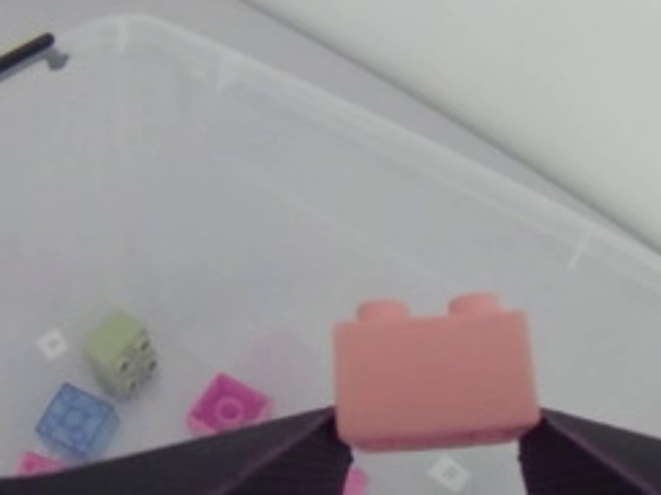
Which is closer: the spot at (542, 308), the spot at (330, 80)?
The spot at (542, 308).
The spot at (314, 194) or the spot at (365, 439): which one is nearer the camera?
The spot at (365, 439).
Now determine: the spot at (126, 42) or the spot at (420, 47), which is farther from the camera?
The spot at (420, 47).
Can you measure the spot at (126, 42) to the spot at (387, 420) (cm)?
19.7 centimeters.
